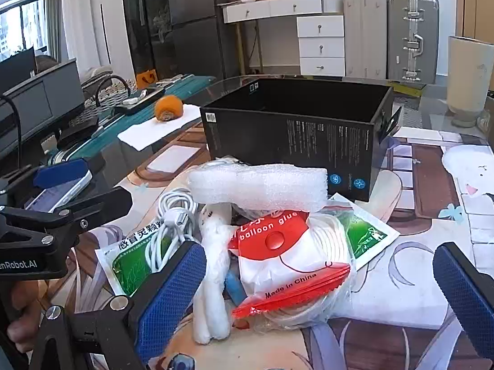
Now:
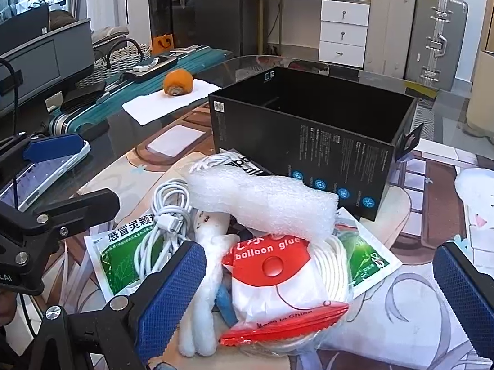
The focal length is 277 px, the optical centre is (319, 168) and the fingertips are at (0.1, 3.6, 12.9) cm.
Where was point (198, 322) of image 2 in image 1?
[210, 306]
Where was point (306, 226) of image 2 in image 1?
[301, 198]
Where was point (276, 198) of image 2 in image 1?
[270, 176]
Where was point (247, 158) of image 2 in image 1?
[242, 161]
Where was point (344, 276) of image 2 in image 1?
[344, 247]
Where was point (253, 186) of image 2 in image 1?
[249, 171]
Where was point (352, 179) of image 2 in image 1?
[341, 163]
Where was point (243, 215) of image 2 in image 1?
[242, 199]
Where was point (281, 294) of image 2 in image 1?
[285, 261]
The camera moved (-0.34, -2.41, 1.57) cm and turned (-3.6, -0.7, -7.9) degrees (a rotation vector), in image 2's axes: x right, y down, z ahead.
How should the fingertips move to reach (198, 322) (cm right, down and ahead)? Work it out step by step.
Same point in image 1: (210, 306)
Lens distortion: too large to triangulate
Depth ≈ 12.2 cm
Right of the camera ≈ -6.6 cm
Down from the camera ≈ 8.3 cm
From the fingertips = (right, down, depth) − fingertips = (-6.6, 8.3, 12.2) − (0.1, 3.6, 12.9) = (-6.7, 4.7, -0.7) cm
Between the fingers? no
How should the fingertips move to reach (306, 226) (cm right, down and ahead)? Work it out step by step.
Same point in image 1: (301, 198)
Lens distortion: small
Without the rotation = (301, 198) rotated by (3.6, 0.7, 7.9) degrees = (302, 178)
Parallax in y = 178 − 226 = -48 px
Pixels from centre = 178 − 168 = 10 px
Depth = (focal length × move down − pixels from centre × move ahead) / parallax = (277 × (-2.41) − 10 × 1.57) / (-48) = (-667.57 − 15.7) / (-48) = -683.27 / (-48) = 14.2 cm
Right of the camera = (x − centre x) × depth / focal length = (306 − 319) × 14.2 / 277 = -0.7 cm
Down from the camera = (y − centre y) × depth / focal length = (226 − 168) × 14.2 / 277 = 3.0 cm
From the fingertips = (right, down, depth) − fingertips = (-0.7, 3.0, 14.2) − (0.1, 3.6, 12.9) = (-0.8, -0.6, 1.3) cm
Between the fingers? maybe
